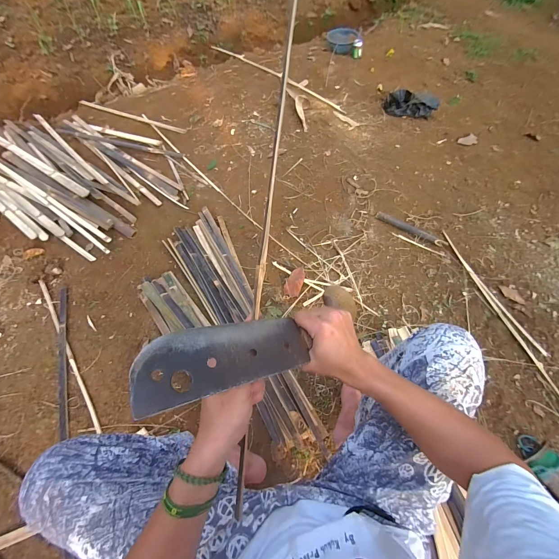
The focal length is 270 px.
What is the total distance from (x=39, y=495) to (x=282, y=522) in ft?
1.223

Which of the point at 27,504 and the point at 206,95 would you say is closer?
the point at 27,504

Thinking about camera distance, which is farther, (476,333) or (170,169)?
(170,169)

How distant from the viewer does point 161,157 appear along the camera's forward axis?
1439 millimetres

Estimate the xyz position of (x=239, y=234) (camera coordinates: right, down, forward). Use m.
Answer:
(-0.172, -0.193, 1.171)

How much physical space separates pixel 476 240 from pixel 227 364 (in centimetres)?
132.2

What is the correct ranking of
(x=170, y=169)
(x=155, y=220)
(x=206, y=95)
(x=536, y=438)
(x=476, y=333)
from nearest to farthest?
1. (x=536, y=438)
2. (x=476, y=333)
3. (x=155, y=220)
4. (x=170, y=169)
5. (x=206, y=95)

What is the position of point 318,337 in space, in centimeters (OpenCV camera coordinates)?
(5.2, 7.6, 34.9)

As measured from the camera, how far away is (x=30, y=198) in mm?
1254

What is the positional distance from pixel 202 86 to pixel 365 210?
137.7cm

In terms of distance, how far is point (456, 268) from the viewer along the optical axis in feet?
3.596

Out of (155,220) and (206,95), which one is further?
(206,95)

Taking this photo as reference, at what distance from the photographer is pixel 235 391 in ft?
0.976

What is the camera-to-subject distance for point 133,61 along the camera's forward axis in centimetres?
213.5

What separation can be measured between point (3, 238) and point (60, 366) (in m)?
0.718

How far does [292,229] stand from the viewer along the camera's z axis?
1189 millimetres

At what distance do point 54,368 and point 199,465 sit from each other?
90.1cm

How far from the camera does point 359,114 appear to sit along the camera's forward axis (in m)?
1.646

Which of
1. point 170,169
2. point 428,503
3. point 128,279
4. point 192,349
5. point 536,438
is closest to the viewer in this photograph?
point 192,349

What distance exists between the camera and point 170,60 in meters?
2.217

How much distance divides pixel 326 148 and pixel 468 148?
2.598 ft

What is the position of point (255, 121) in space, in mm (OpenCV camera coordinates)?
(-146, -945, 1620)

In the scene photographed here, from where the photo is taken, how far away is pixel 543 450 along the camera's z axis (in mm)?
737
